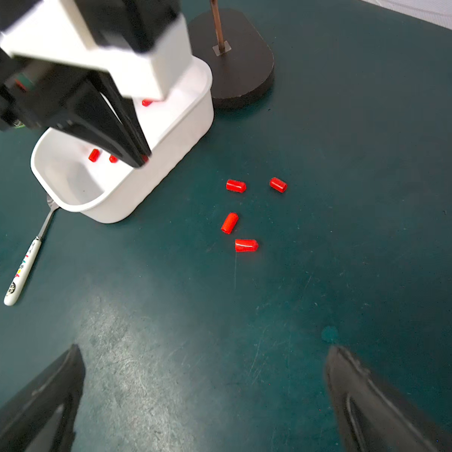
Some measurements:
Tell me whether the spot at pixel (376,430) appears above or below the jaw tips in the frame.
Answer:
below
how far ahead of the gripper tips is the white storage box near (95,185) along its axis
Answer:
29.9 centimeters
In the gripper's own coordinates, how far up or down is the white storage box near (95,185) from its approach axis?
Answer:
3.7 centimeters down
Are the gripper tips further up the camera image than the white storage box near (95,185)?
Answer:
no
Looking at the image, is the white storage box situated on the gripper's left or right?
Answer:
left
